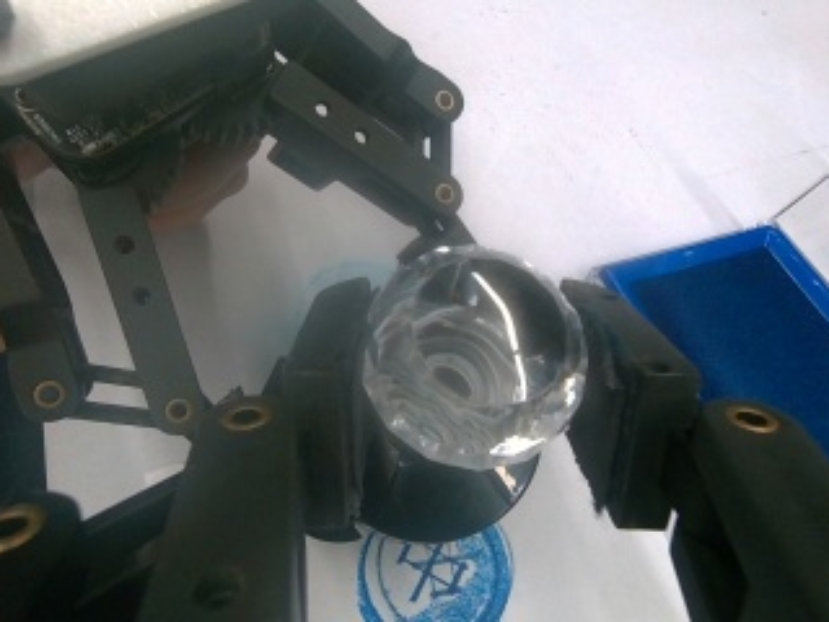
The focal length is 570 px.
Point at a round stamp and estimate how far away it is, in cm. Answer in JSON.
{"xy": [426, 581], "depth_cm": 15.9}
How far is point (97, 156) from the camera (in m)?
0.098
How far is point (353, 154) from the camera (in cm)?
12.4
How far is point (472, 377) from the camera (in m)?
0.080
